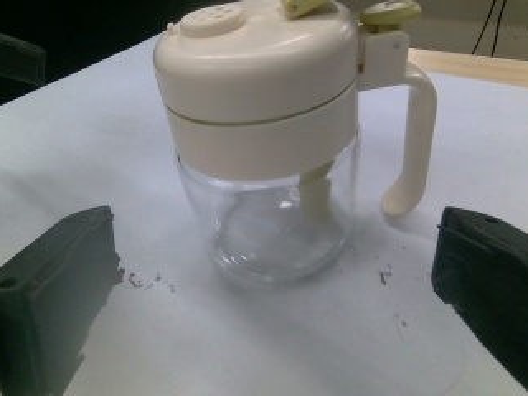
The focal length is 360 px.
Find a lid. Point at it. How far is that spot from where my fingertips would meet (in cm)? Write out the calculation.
Where the fingertips would meet: at (268, 225), depth ≈ 11.2 cm
Lid: at (254, 65), depth ≈ 10.7 cm
Ahead = object depth - fingertip depth = 10.7 - 11.2 = -0.5 cm
Right of the fingertips ≈ -0.4 cm
Down from the fingertips ≈ -4.8 cm
Distance = sqrt(ahead^2 + right^2 + down^2) = sqrt((-0.5)^2 + (-0.4)^2 + (-4.8)^2) = 4.8 cm
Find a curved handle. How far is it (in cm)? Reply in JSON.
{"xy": [405, 193], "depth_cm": 18.5}
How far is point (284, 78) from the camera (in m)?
0.110
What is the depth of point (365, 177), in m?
0.229
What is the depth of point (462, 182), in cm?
21.1
